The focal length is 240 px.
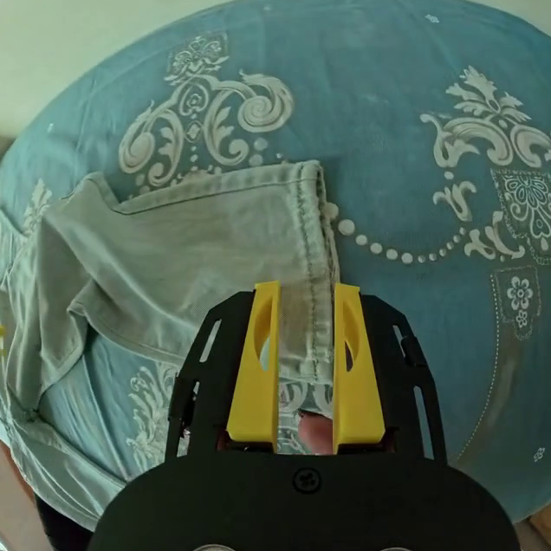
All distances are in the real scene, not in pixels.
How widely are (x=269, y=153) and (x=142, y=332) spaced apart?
0.850 ft

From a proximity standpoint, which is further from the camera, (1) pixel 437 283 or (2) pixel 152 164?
(2) pixel 152 164

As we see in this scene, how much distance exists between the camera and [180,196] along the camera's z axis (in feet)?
0.929

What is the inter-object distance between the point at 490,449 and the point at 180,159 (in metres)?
0.555

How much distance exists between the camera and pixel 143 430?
0.917 feet

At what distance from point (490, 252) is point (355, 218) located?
164 mm

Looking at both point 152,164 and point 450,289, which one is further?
point 152,164

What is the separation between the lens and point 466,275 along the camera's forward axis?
0.206 m

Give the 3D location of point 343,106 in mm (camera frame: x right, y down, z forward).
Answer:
(76, -209, 249)

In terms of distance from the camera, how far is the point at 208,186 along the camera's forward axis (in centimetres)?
27.6

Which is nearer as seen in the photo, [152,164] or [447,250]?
[447,250]

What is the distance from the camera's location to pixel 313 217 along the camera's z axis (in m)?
0.242

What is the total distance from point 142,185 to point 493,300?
0.463m

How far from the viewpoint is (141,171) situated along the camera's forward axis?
30.3 cm

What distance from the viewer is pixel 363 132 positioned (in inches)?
9.54

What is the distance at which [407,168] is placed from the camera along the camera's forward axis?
22.9cm

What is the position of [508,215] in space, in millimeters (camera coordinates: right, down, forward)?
(273, -80, 196)

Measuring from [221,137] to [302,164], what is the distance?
0.384 feet

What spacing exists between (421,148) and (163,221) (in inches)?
12.64

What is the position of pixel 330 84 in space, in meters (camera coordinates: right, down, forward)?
(0.062, -0.251, 0.255)

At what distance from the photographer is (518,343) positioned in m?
0.181
